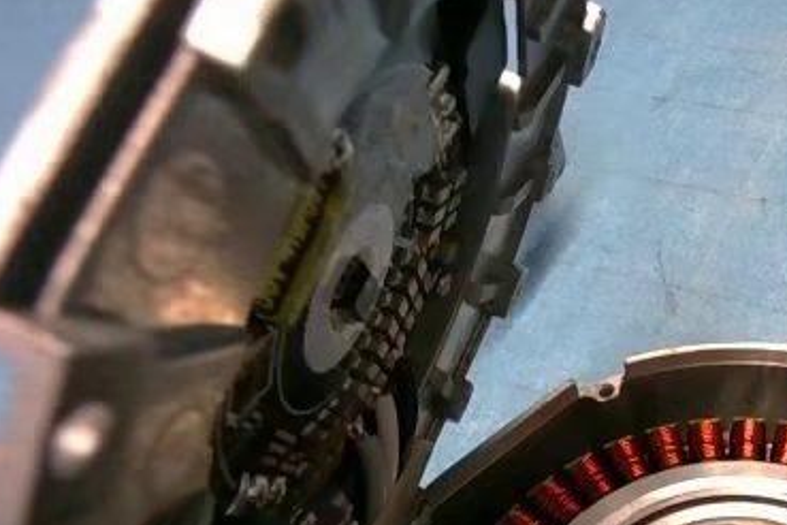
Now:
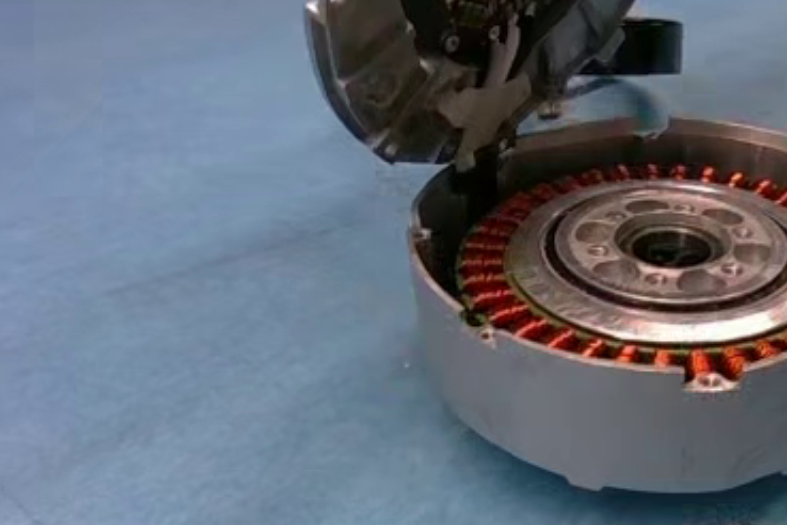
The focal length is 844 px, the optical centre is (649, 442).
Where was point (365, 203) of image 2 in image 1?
out of view
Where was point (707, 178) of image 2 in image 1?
[707, 445]
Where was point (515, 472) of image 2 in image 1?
out of view
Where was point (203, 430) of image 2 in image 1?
out of view
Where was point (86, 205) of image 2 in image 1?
out of view
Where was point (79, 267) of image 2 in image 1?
out of view
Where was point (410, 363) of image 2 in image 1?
out of view
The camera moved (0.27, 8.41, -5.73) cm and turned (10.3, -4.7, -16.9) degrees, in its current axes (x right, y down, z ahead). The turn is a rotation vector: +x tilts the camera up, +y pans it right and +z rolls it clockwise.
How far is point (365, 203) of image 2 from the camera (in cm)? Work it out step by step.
Same point in image 1: out of view, so can't triangulate
Estimated depth ≈ 22.0 cm
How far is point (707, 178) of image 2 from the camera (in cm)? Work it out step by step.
Same point in image 1: (707, 445)
Lens distortion: small
With the camera's turn undone = (707, 445) rotated by (-10.3, 4.7, 16.9) degrees = (752, 625)
Disparity in y = 625 - 178 = 447 px
Pixels from centre = 625 - 442 = 183 px
Depth = (focal length × move down - pixels from centre × move ahead) / disparity = (844 × 8.41 - 183 × (-5.73)) / 447 = (7098.04 - (-1048.59)) / 447 = 8146.63 / 447 = 18.2 cm
